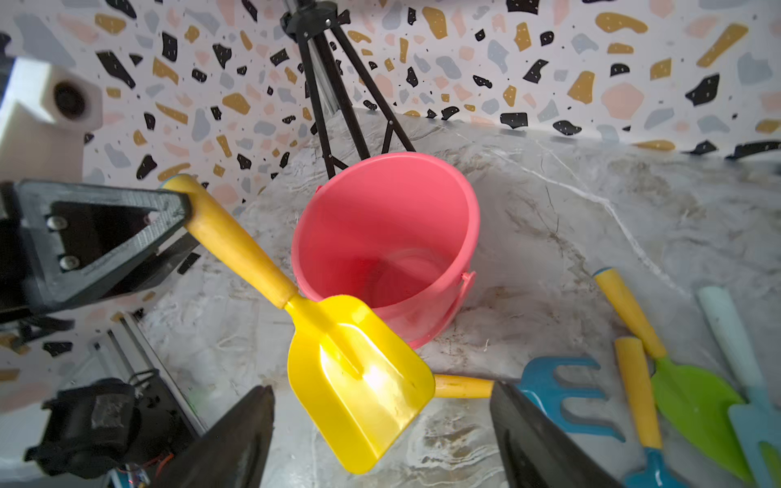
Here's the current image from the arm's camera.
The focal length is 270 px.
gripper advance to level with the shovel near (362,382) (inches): 1.9
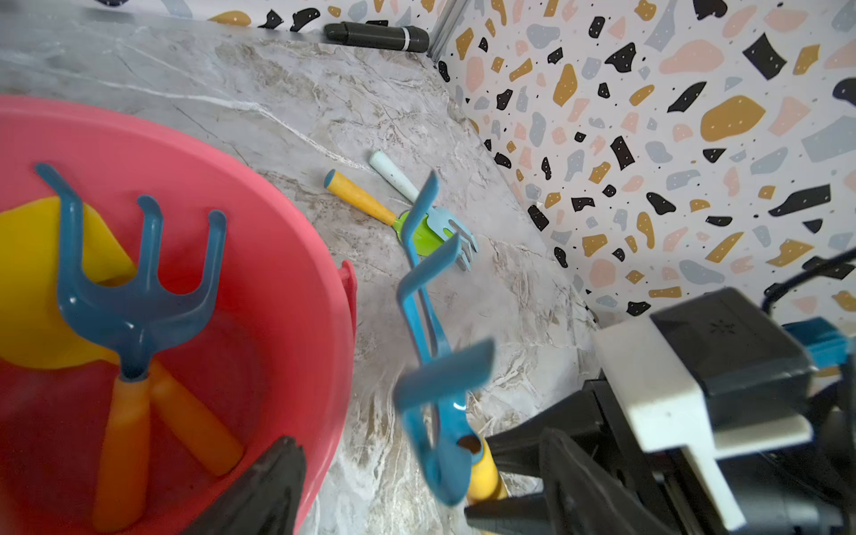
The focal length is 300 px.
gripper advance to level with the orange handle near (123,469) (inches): 2.3
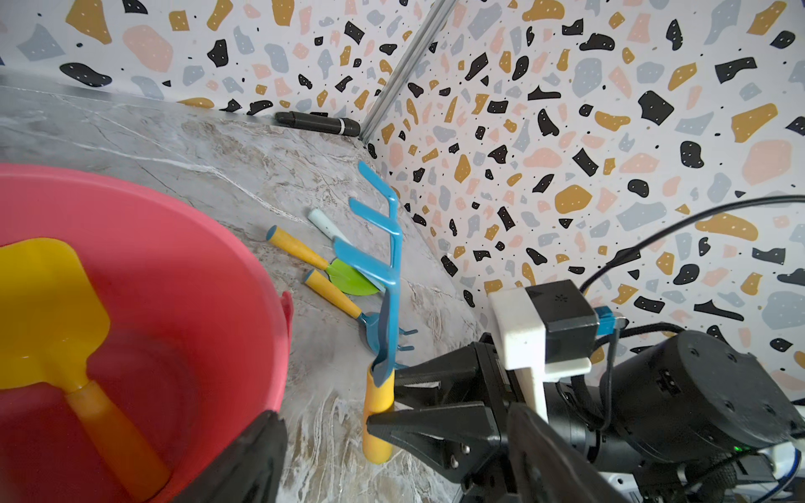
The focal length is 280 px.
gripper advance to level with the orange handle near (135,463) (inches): 2.7
